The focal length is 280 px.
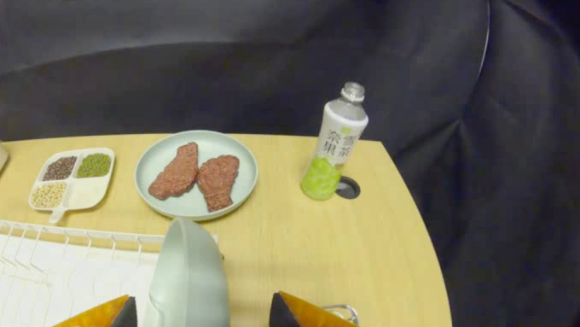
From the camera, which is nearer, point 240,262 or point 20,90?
point 240,262

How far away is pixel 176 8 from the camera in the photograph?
1.441ft

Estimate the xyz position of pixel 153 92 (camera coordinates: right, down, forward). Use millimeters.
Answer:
(-301, -198, 564)

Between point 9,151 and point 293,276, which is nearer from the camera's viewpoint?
point 293,276

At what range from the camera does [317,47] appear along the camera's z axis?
0.568m

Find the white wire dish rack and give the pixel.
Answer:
[11, 280]

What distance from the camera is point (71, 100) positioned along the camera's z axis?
1.657ft

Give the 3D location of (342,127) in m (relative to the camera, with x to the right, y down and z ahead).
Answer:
(0.071, -0.054, 0.358)

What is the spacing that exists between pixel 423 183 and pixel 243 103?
0.727m

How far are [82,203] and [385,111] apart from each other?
0.751 m

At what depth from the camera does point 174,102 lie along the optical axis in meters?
0.596

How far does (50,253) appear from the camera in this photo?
26.0cm

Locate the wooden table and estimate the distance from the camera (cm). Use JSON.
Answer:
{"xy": [335, 254], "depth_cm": 38.3}

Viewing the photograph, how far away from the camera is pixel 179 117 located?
62.7 cm

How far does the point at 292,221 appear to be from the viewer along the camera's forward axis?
41.9cm

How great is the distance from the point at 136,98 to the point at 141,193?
326 millimetres

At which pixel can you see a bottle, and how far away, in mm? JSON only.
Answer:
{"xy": [335, 143], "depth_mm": 377}

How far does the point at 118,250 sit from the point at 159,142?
0.254 meters

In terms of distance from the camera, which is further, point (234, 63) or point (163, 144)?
point (234, 63)

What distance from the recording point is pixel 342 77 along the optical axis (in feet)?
2.078
